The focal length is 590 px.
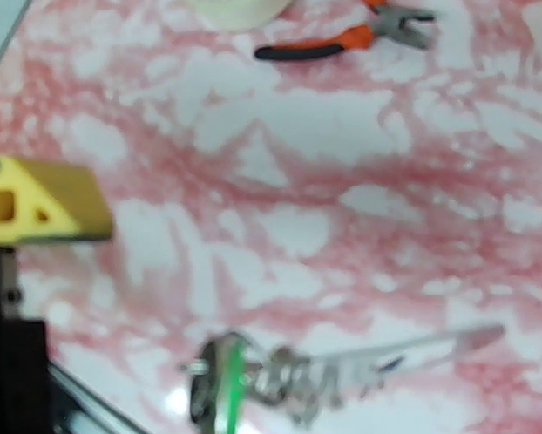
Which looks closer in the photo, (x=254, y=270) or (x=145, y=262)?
(x=254, y=270)

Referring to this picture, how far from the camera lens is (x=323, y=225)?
1.521 ft

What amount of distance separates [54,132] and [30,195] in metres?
0.47

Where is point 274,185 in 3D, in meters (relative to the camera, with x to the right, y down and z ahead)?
(0.003, -0.027, 0.485)

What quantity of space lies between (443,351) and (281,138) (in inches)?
8.65

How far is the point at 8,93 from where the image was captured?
0.62m

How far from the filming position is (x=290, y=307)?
45.9cm

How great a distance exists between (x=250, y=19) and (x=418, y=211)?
22.5 cm

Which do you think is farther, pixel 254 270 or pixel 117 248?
pixel 117 248

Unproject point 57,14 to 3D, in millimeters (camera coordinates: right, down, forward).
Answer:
(-247, -239, 622)

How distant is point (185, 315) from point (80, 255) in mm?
129

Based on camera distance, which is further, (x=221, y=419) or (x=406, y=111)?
(x=406, y=111)

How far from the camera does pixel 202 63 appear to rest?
53.4 cm

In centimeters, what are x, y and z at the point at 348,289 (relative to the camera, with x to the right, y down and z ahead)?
(6.0, 5.6, 44.6)

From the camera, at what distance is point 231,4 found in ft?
1.60

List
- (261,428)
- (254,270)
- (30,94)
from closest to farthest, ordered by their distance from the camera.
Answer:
(261,428)
(254,270)
(30,94)

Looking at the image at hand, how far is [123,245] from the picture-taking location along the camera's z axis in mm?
525

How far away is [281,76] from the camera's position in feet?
1.65

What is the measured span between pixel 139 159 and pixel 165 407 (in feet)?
0.75

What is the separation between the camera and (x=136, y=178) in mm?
533

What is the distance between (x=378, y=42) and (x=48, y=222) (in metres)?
0.39

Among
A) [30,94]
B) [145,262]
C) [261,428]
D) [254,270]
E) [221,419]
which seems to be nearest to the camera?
[221,419]

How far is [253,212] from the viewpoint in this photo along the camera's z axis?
0.49 metres
